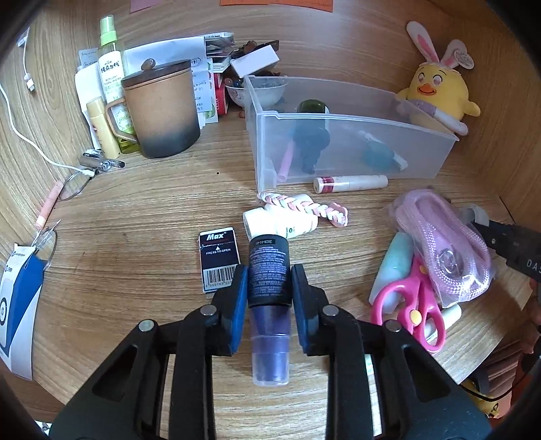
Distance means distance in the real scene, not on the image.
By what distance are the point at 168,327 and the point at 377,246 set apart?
156 millimetres

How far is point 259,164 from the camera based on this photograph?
0.539 feet

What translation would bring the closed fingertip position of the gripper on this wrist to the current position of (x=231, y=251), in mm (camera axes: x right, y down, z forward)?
(-27, -13, 7)

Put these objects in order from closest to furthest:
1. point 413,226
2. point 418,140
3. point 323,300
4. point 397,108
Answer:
point 323,300, point 413,226, point 418,140, point 397,108

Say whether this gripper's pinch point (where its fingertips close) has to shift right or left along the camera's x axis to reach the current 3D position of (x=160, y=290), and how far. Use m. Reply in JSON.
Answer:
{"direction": "left", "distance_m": 0.077}

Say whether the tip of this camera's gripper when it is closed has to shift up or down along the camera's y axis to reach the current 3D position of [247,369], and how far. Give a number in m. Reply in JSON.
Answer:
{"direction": "down", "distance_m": 0.051}

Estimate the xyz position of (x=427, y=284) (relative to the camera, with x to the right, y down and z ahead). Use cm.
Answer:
(10.6, 4.4, 10.6)

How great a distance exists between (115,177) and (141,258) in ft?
0.473

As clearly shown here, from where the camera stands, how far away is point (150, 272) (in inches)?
5.26

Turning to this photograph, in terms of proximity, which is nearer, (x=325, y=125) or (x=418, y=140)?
(x=325, y=125)

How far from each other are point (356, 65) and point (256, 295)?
1.496 feet

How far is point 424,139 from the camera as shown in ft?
0.543

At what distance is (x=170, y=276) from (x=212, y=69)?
26.9 cm

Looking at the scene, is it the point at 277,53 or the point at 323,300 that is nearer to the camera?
the point at 323,300

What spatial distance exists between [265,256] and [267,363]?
59 millimetres

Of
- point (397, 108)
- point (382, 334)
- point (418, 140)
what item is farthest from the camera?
point (397, 108)

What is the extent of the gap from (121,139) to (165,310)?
249mm

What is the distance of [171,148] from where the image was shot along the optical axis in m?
0.222

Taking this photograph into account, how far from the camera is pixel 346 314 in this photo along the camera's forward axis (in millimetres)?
73

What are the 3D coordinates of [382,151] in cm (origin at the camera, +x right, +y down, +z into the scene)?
(10.9, -6.7, 17.5)

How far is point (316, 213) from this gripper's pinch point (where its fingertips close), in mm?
51

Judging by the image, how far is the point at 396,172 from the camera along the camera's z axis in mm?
203

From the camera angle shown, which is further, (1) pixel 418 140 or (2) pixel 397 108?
(2) pixel 397 108

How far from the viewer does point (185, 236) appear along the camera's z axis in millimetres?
156

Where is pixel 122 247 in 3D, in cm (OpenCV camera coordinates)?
(-12.8, 2.4, 14.5)

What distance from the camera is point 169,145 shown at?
0.218 metres

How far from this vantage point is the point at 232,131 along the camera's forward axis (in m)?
0.273
